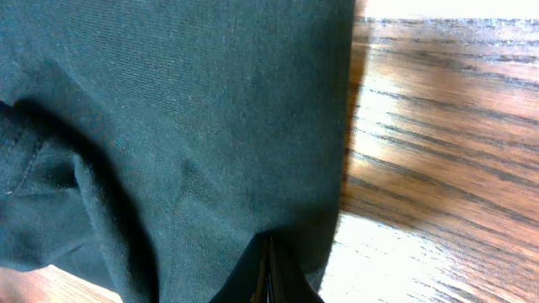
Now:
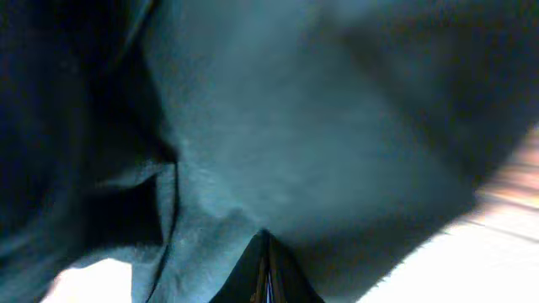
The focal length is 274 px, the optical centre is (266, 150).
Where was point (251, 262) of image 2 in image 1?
on the gripper
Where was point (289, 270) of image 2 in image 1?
on the gripper
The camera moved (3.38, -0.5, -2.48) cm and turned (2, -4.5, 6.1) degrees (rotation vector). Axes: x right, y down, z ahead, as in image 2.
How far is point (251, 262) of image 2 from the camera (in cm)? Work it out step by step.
In image 1: it moves with the camera, so can't triangulate
Depth: about 7.1 cm
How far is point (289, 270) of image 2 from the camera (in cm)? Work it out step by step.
In image 1: it moves with the camera, so can't triangulate
Depth: about 6.6 cm
